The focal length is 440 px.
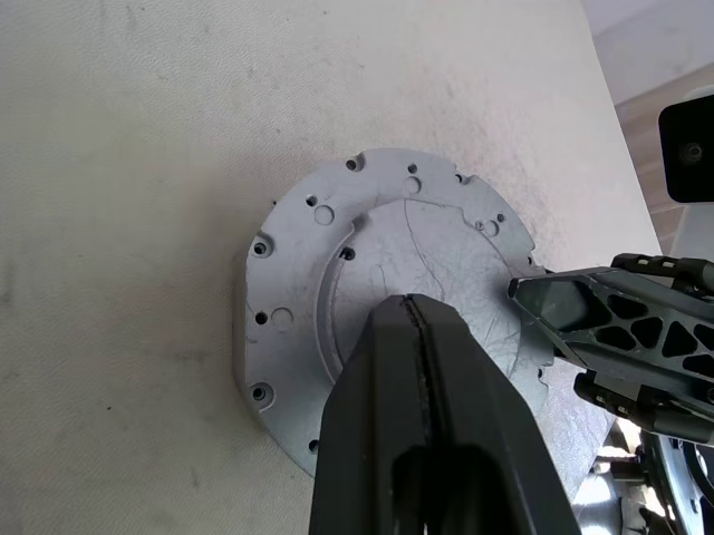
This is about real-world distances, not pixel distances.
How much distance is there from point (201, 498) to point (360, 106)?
0.155 meters

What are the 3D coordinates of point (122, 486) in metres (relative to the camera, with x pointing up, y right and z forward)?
(-0.051, -0.055, 0.102)

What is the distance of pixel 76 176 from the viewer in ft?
0.351

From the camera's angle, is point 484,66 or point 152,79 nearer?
point 152,79

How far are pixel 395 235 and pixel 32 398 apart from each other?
0.093 metres

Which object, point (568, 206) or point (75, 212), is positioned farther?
point (568, 206)

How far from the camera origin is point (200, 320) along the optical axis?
0.121 meters

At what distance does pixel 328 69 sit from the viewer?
178 millimetres

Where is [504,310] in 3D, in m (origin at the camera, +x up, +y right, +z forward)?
(-0.012, 0.045, 0.136)

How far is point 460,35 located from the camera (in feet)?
0.869

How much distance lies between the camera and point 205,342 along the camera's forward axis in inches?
4.77

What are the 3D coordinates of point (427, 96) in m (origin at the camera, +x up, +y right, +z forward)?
(0.089, 0.036, 0.225)

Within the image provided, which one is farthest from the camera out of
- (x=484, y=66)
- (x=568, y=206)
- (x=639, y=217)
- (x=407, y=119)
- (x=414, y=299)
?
(x=639, y=217)

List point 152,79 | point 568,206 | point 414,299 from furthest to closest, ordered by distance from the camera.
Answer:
1. point 568,206
2. point 152,79
3. point 414,299

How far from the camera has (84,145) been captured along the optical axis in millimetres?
110

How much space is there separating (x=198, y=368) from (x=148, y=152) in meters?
0.061

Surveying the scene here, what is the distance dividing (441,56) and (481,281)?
0.540ft

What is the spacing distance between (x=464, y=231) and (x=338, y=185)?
0.042m

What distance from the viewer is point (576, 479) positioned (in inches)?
9.15

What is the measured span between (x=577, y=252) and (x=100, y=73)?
0.313 m

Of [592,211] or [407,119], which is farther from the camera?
[592,211]

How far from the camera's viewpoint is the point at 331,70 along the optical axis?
0.589 feet

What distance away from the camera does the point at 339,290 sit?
0.369 ft
